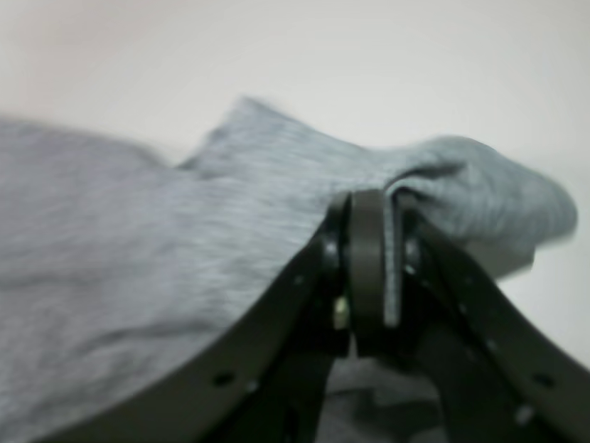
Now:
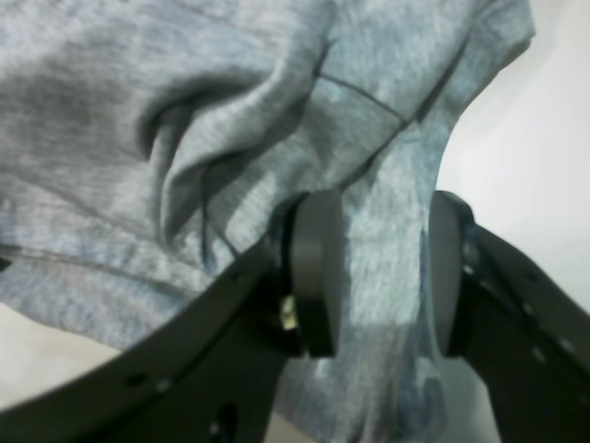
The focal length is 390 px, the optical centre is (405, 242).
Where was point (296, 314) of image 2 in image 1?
on the gripper
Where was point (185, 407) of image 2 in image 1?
on the gripper
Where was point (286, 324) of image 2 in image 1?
on the gripper
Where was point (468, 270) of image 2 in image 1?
on the gripper
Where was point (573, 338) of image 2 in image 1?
on the gripper
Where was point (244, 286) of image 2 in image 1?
on the gripper
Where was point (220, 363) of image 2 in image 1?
on the gripper
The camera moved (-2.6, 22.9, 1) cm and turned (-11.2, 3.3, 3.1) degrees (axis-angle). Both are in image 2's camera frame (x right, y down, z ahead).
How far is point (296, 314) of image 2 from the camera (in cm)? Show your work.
Match in image 1: it moves with the camera, so can't triangulate
Depth ≈ 8.7 cm
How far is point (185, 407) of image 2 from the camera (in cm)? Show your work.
Match in image 1: it moves with the camera, so can't triangulate
Depth ≈ 5.8 cm
